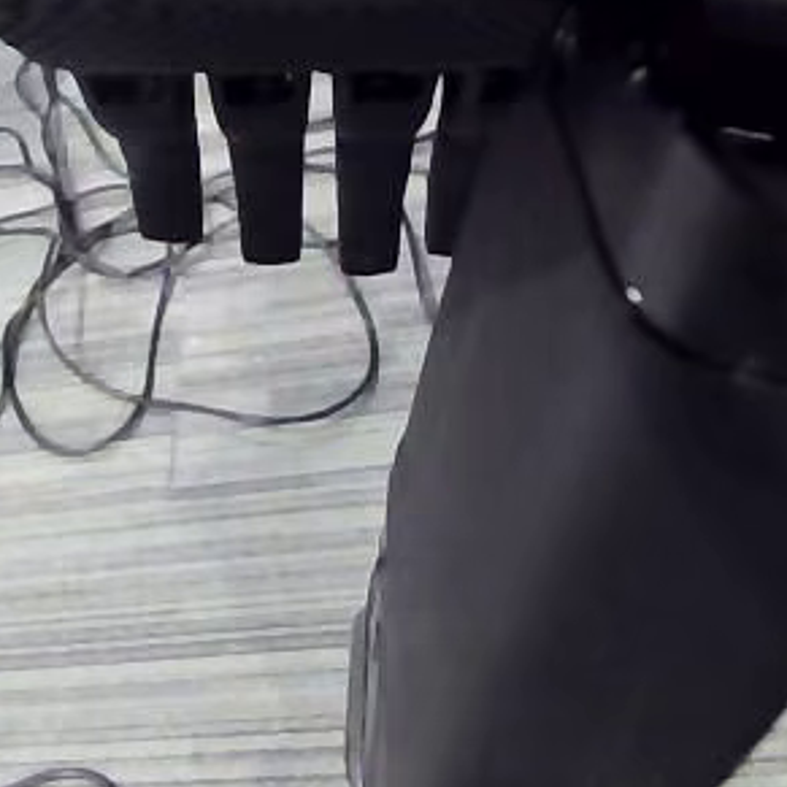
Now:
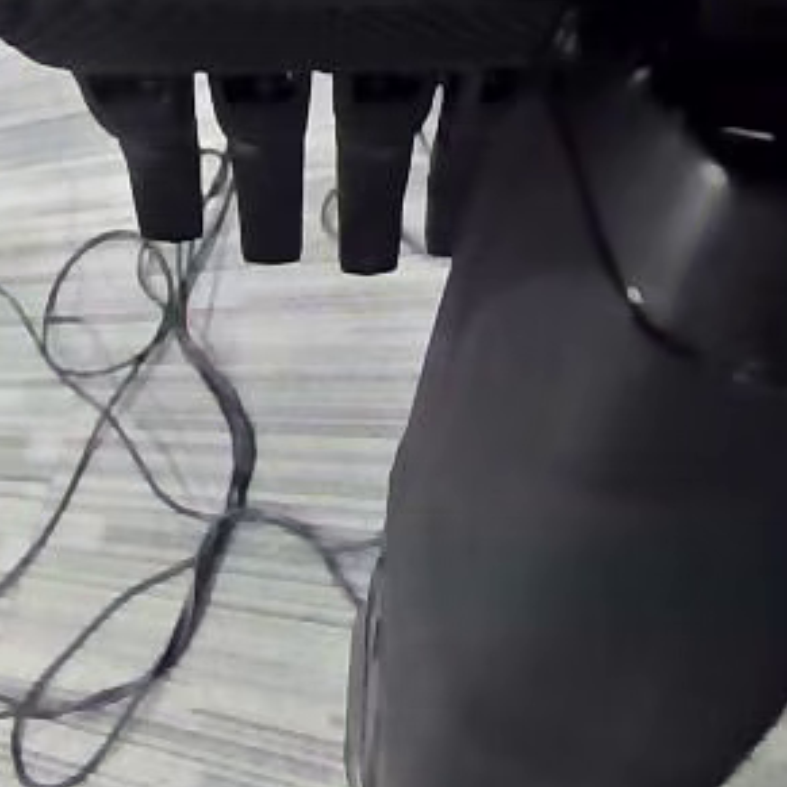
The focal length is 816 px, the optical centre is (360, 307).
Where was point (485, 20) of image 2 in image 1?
on the gripper
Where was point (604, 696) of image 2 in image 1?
on the gripper
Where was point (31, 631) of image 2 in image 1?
out of view
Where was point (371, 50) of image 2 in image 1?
on the gripper
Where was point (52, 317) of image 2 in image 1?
out of view
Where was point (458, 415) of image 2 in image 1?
on the gripper
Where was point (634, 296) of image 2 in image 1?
on the gripper
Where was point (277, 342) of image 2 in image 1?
out of view
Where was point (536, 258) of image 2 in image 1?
on the gripper
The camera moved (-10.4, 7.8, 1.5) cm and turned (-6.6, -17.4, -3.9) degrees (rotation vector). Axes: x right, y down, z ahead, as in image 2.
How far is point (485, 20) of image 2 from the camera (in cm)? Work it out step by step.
Match in image 1: it moves with the camera, so can't triangulate
Depth ≈ 6.7 cm
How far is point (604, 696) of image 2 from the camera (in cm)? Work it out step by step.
Match in image 1: it moves with the camera, so can't triangulate
Depth ≈ 7.4 cm
